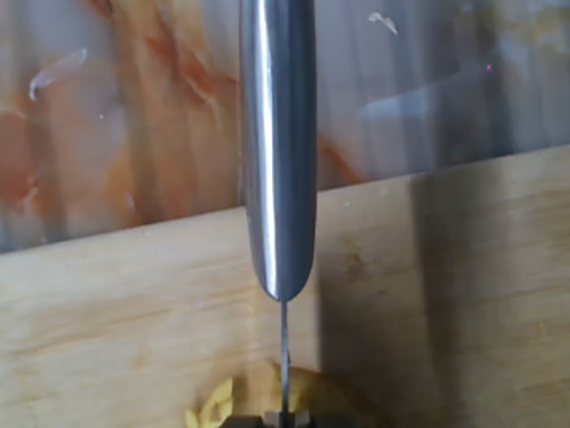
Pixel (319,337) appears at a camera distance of 30 cm.
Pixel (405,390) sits 30 cm from the camera.
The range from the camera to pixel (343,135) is 32 cm.
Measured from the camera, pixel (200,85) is 31 cm away.
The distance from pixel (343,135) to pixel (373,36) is 5 cm.
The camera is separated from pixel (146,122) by 31 cm.
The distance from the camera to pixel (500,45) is 32 cm.
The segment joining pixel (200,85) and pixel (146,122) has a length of 3 cm.
